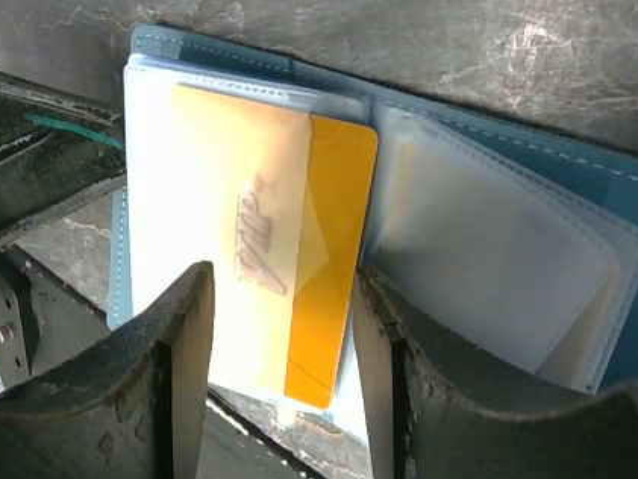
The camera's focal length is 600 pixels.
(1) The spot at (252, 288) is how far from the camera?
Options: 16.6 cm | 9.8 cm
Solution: 16.6 cm
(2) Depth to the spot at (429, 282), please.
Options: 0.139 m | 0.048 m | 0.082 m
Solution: 0.139 m
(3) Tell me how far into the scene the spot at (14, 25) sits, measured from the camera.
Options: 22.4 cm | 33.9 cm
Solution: 22.4 cm
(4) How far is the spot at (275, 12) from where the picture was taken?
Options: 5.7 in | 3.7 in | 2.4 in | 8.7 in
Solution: 5.7 in
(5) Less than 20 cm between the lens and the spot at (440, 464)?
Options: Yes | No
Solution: Yes
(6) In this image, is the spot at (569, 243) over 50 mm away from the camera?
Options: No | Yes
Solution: Yes
